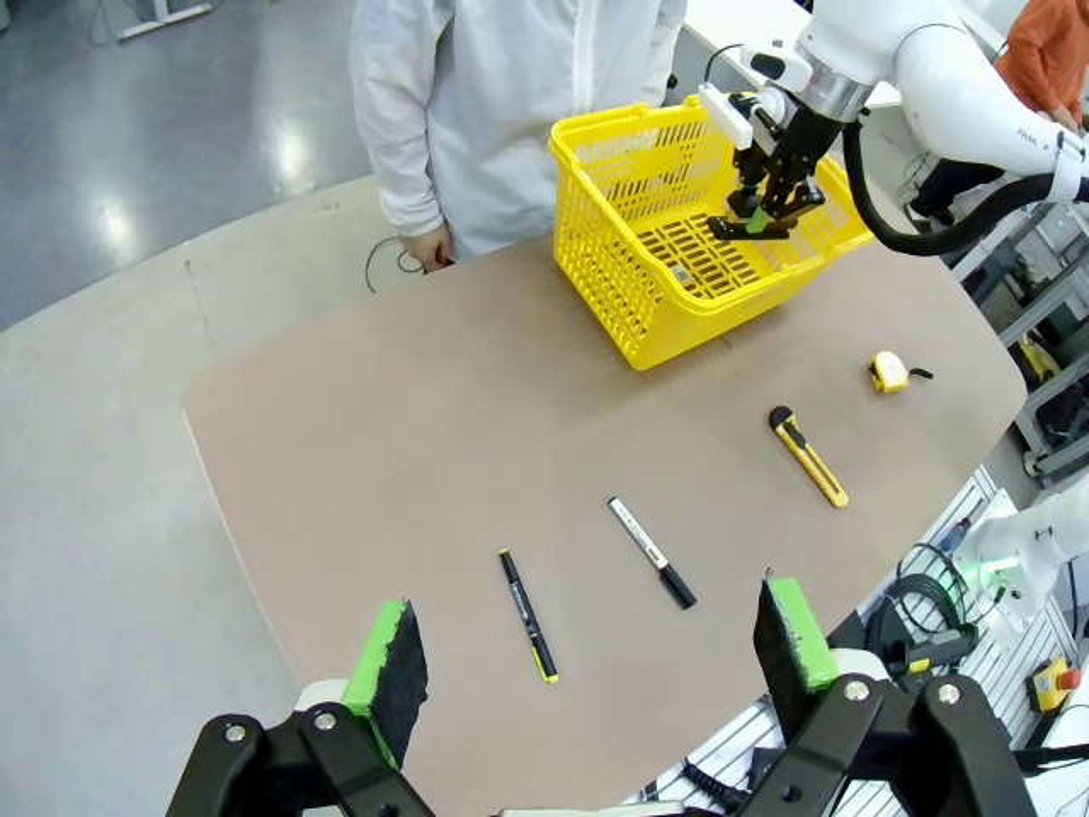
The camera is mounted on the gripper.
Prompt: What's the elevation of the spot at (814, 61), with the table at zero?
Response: Its height is 36.4 cm.

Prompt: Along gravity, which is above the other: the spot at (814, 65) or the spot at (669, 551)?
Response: It's the spot at (814, 65).

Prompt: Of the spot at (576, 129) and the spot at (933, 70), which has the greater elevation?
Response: It's the spot at (933, 70).

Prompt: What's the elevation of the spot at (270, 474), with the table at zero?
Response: Its height is 0.0 cm.

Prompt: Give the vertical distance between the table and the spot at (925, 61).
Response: It's 43.6 cm up.

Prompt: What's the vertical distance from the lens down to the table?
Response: The camera is at 58.4 cm.

